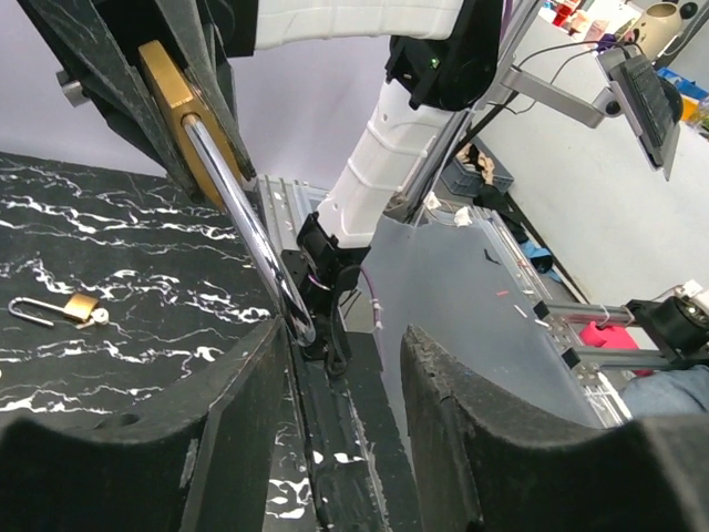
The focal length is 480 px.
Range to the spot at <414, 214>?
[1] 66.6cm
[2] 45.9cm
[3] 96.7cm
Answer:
3
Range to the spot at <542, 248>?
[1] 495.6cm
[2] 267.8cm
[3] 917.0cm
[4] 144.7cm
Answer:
2
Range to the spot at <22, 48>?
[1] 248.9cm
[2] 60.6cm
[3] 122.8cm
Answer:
2
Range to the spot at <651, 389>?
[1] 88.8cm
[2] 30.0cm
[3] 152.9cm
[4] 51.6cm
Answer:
1
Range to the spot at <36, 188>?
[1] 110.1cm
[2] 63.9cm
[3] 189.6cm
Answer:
2
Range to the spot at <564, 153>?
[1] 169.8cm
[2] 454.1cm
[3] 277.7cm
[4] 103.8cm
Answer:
3
